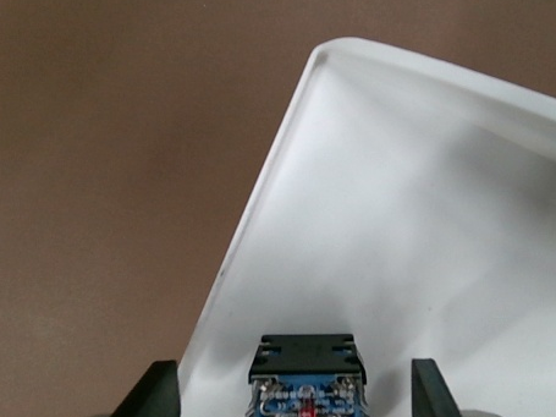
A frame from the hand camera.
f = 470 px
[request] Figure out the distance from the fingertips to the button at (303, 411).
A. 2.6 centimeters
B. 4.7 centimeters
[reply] A
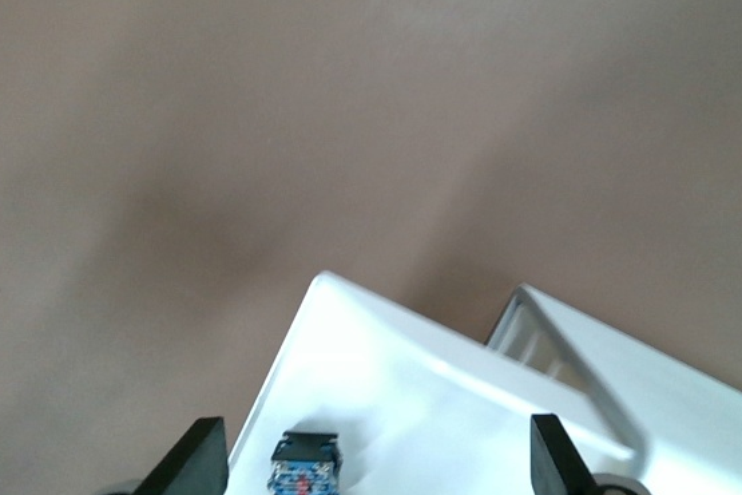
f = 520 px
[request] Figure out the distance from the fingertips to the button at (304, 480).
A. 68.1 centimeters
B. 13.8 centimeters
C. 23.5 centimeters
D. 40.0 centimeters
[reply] B
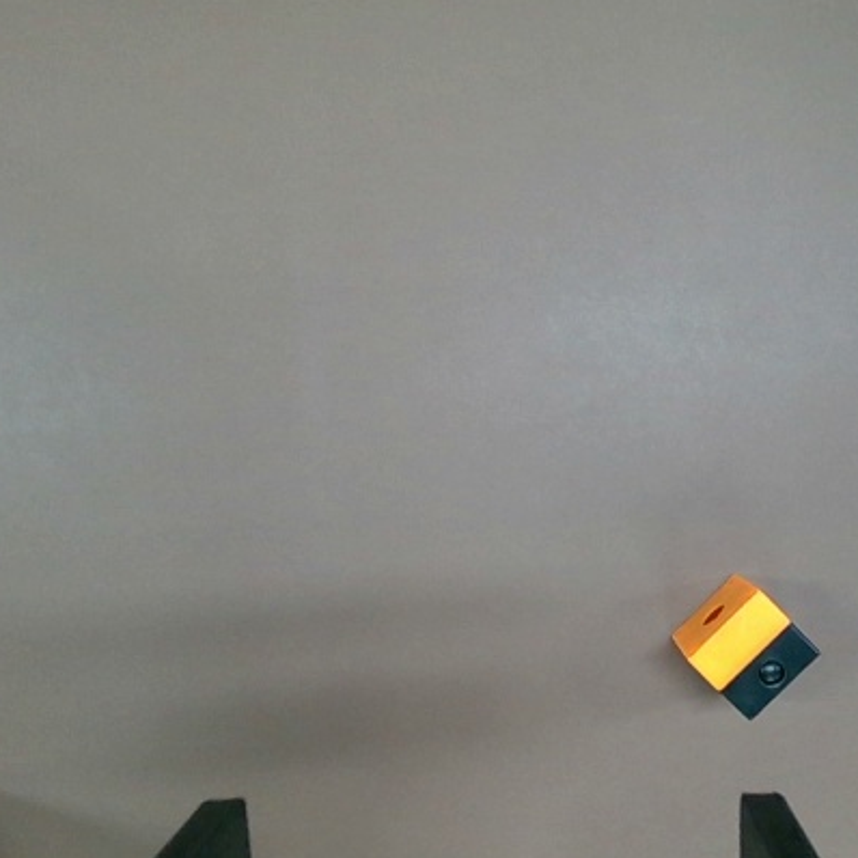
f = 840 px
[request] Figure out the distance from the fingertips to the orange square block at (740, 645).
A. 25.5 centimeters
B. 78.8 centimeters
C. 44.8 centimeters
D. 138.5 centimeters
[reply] C
